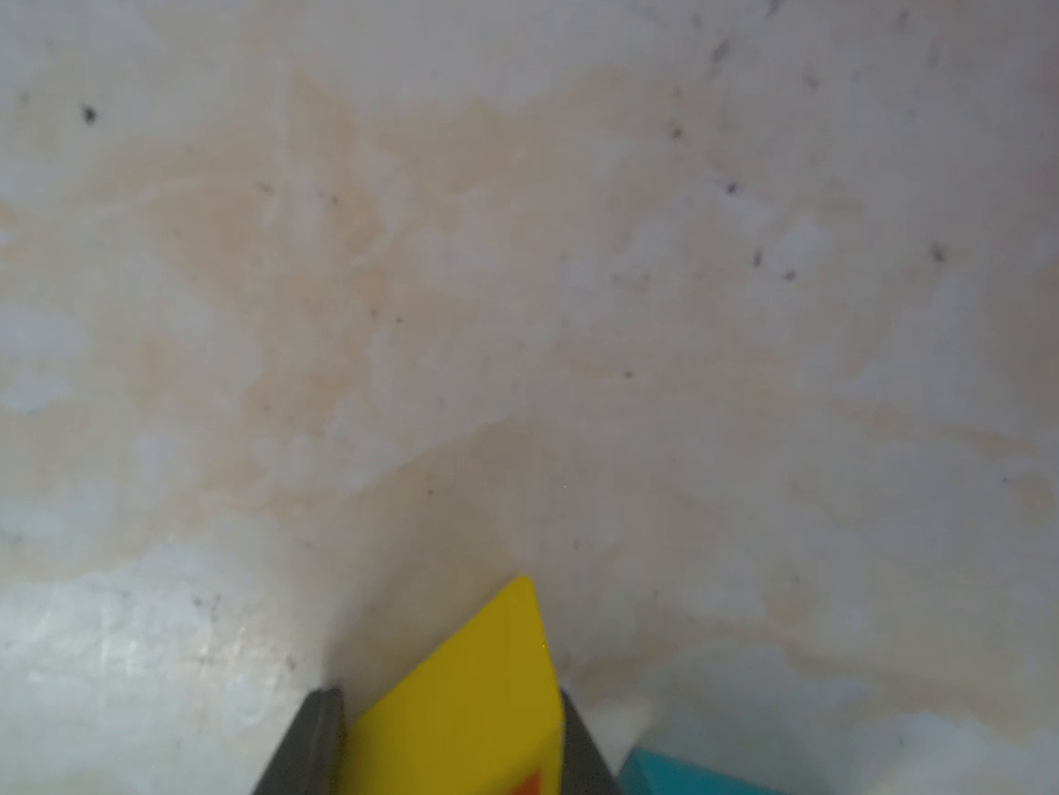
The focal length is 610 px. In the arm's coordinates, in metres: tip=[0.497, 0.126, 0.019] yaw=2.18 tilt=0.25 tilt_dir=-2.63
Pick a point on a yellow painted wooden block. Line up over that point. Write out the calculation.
Yellow painted wooden block: at (460, 719)
Where the gripper would land: (445, 704)
Offset right in the image ≈ 0.002 m
Offset up in the image ≈ 0.008 m (measured parallel to the ground, though from here the point appears below the landing spot)
Image right, in the arm's axes = (cos(yaw), sin(yaw)) = (cos(2.18), sin(2.18)) = (-0.572, 0.820)
Image up, in the arm's axes = (-sin(yaw), cos(yaw)) = (-0.820, -0.572)
Move = offset right × image right + offset up × image up = 0.002 × (-0.572, 0.820) + 0.008 × (-0.820, -0.572) = (-0.008, -0.003) m
Goal = tip + move = (0.497, 0.126) + (-0.008, -0.003) = (0.489, 0.123) m
Length of the move = √((-0.008)² + (-0.003)²) = 0.009 m
Lined up before moving (within 0.02 m)? 0.009 < 0.02, so yes
